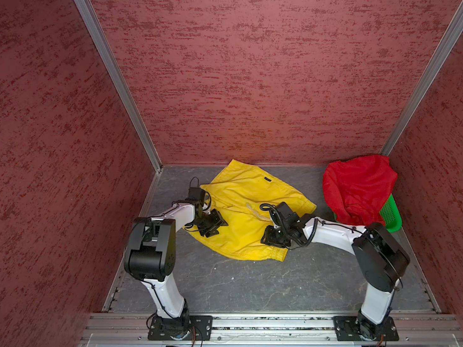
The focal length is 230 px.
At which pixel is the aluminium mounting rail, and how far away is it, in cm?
(416, 328), 77.1 cm
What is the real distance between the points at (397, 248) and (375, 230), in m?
0.06
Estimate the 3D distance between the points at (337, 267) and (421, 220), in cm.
39.8
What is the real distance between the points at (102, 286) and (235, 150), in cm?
80.2
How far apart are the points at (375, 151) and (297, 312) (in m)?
0.89
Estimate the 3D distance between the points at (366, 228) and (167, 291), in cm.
50.5
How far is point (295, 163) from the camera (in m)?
1.27
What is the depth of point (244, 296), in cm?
82.0
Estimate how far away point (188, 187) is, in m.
1.15
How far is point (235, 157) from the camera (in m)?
1.24
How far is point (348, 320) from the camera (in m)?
0.77
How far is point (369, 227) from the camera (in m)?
0.53
